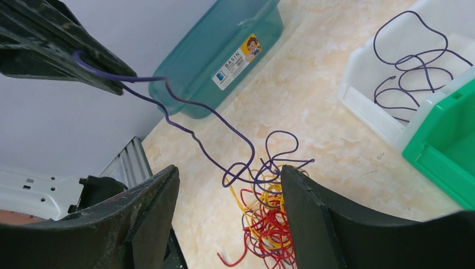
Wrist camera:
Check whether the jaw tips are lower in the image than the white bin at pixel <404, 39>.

yes

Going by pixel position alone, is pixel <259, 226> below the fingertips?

yes

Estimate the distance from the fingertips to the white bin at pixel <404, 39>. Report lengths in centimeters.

around 29.9 centimetres

